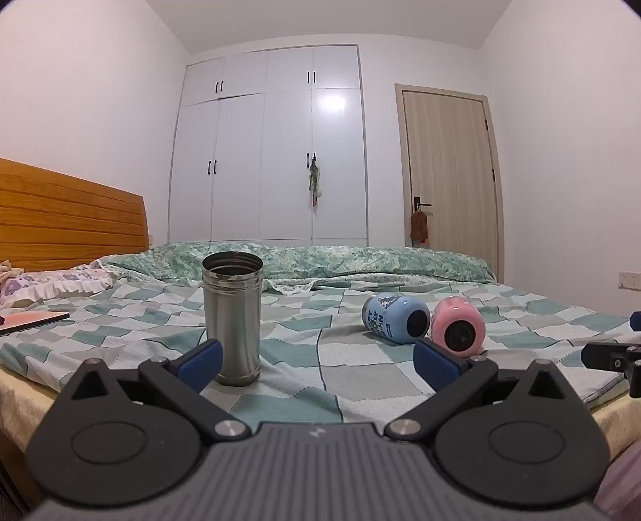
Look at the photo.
- Of the steel tumbler located at (232, 316) and the pink cup located at (459, 327), which sits deeper in the scene?
A. the steel tumbler
B. the pink cup
- B.
- Of the blue cup located at (395, 318) and point (353, 274), which sits deeper in the scene?
A. point (353, 274)
B. the blue cup located at (395, 318)
- A.
- Of the wooden headboard located at (67, 216) and point (300, 346), which sits deeper in the scene?
A. point (300, 346)
B. the wooden headboard located at (67, 216)
- B.
- Kindly provide the distance between point (462, 130) and the steel tumbler located at (232, 316).
A. 270 centimetres
B. 127 centimetres
C. 573 centimetres
- A.
- Please report the distance between the lens and point (416, 126).
A. 1026 centimetres
B. 621 centimetres
C. 376 centimetres
D. 228 centimetres
- D.
- how about point (523, 279), is it farther than 400 centimetres from the camera
A. Yes
B. No
- B.
- Estimate the distance that separates point (416, 126) and the blue cup located at (395, 318).
A. 160 centimetres
B. 338 centimetres
C. 233 centimetres
- C.
- the depth at point (315, 187)?
A. 163 centimetres
B. 233 centimetres
- B.
